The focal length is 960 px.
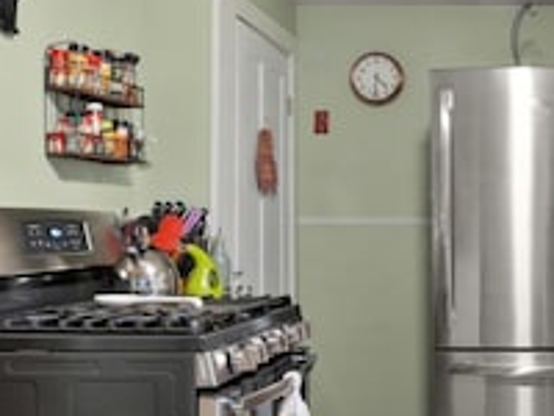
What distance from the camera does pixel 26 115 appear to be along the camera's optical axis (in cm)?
296

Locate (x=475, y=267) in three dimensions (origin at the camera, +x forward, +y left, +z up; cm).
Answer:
(366, -76, -23)

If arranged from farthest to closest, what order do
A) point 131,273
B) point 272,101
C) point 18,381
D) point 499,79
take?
point 272,101 → point 499,79 → point 131,273 → point 18,381

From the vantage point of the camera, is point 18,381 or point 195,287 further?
point 195,287

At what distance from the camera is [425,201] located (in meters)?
4.73

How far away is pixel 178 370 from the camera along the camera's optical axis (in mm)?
2130

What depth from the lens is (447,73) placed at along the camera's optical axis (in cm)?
374

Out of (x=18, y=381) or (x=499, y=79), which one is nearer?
(x=18, y=381)

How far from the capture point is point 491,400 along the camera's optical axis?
3.63 m

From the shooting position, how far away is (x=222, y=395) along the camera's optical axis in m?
2.17

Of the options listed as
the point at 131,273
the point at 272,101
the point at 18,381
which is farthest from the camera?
the point at 272,101

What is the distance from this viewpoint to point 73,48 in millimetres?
3117

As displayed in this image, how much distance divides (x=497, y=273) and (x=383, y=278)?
3.86ft

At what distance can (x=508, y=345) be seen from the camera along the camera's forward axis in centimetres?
361

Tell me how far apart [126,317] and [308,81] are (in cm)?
269

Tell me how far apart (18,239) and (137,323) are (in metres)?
0.48

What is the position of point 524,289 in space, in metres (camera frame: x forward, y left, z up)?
(3.59, -0.94, -0.31)

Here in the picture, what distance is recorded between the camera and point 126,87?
133 inches

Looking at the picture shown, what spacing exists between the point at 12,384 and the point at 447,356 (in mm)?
1899

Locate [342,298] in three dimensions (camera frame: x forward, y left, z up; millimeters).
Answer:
(4796, -325, -445)

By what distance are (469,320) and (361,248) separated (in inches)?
47.3

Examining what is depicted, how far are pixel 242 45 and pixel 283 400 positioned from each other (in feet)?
6.23
